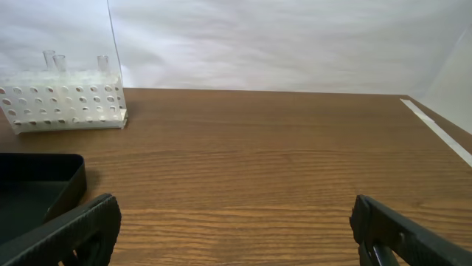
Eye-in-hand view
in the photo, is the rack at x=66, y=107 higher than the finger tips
Yes
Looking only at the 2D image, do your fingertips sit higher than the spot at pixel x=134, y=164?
No
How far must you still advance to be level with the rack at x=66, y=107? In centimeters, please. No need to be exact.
Approx. 28 centimeters
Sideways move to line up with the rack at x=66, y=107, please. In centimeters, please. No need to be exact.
Left 31 centimeters
